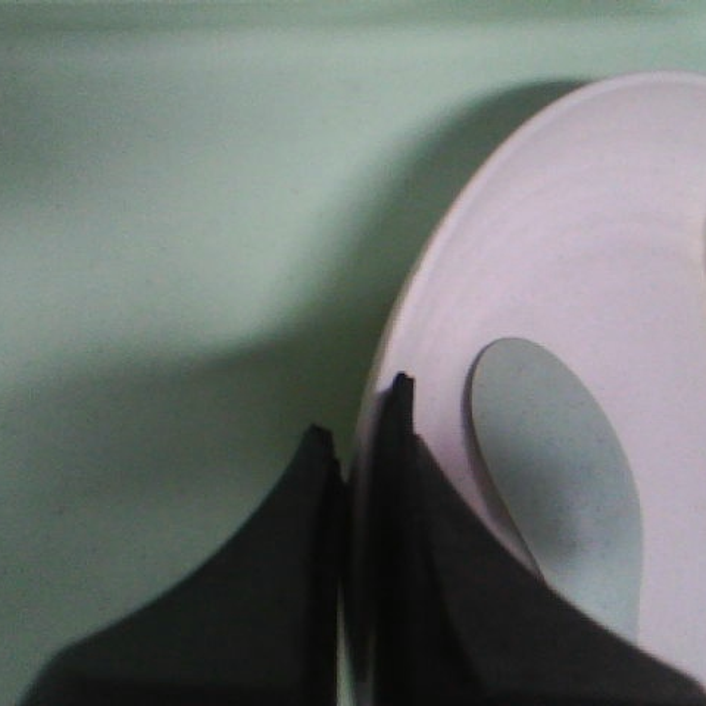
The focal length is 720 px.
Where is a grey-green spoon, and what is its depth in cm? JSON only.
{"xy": [553, 456], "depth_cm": 17.9}
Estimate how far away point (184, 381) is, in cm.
14.8
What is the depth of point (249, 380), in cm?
15.5
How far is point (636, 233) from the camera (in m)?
0.202
